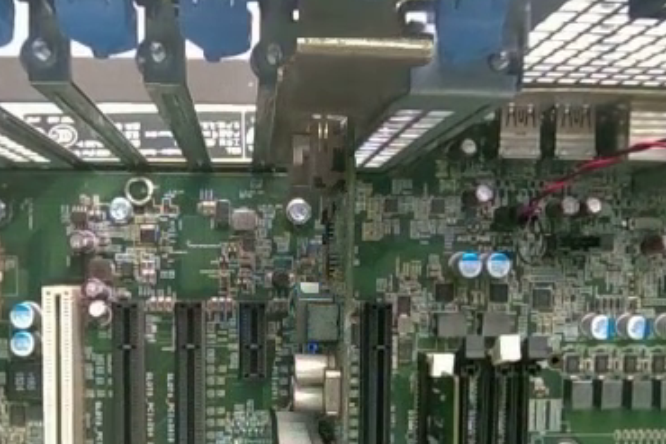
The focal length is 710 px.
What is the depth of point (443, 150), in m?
0.235
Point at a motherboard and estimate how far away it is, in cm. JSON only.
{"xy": [598, 333], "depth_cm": 23.9}
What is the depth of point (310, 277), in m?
0.236
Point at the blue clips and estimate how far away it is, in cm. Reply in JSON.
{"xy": [105, 0], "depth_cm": 11.0}
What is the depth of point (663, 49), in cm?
16.4
